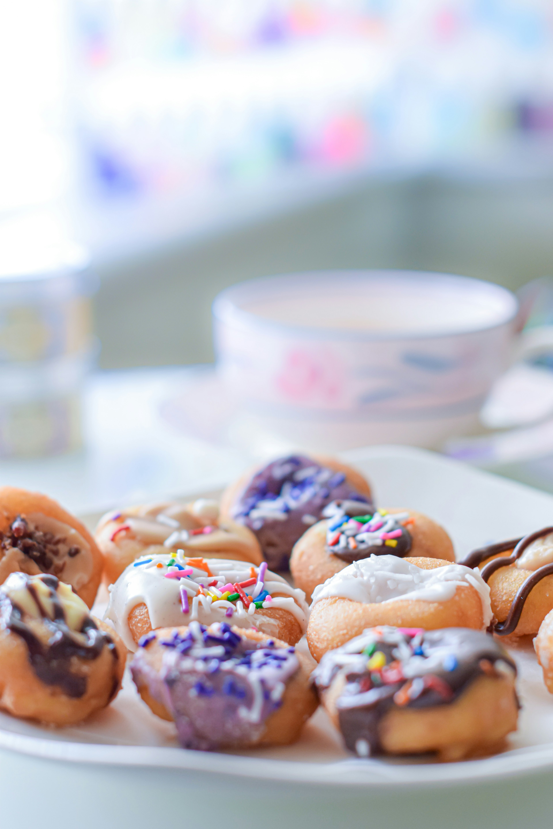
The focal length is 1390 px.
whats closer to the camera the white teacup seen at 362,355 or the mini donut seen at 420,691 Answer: the mini donut
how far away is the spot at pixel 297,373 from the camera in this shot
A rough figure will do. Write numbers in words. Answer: forty-nine centimetres
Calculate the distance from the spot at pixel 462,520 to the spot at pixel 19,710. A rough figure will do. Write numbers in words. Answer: seventeen centimetres
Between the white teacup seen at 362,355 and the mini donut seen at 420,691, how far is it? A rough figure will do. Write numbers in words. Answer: twenty centimetres
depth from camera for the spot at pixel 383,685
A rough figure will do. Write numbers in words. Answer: thirty centimetres
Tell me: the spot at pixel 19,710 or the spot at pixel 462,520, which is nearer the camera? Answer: the spot at pixel 19,710
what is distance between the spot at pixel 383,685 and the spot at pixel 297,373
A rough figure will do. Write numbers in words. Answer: twenty centimetres
